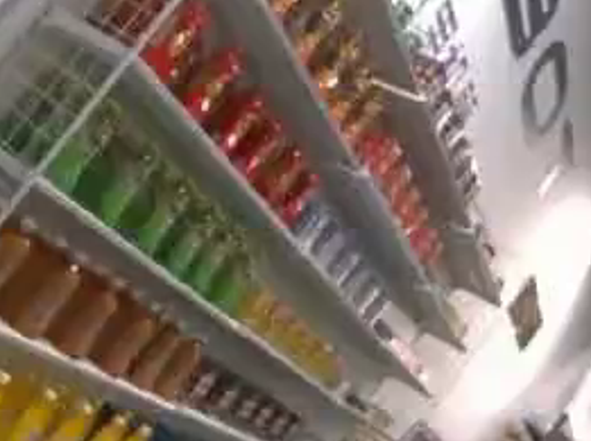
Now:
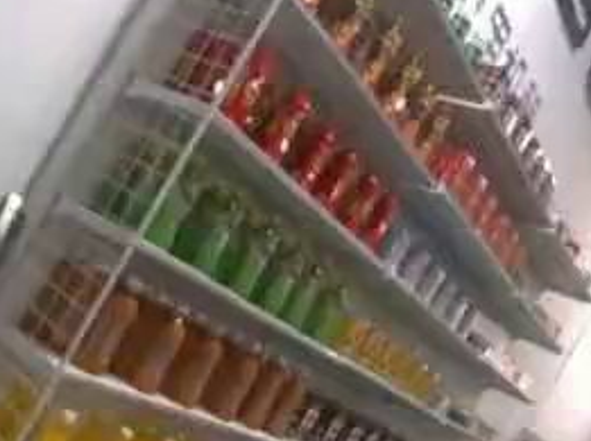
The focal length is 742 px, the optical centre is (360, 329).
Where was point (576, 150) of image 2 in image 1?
[504, 156]
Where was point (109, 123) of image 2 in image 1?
[20, 49]
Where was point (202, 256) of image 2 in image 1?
[106, 205]
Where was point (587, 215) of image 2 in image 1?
[507, 222]
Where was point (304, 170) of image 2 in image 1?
[225, 133]
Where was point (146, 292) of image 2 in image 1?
[40, 234]
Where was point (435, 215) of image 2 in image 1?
[356, 199]
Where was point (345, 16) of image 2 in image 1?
out of view
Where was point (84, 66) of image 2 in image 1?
out of view
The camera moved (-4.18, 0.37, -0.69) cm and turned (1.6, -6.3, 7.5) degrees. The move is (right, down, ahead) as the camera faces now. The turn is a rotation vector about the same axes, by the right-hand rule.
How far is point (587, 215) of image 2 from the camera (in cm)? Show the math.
Same point in image 1: (507, 222)
Lens distortion: small
Without the rotation = (507, 222) rotated by (-1.6, 6.3, -7.5) degrees = (579, 216)
Parallax in x = 579 - 587 = -8 px, too small to triangulate
Depth ≈ 359.2 cm
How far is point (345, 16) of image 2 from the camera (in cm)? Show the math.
Same point in image 1: out of view, so can't triangulate
Depth ≈ 157.2 cm
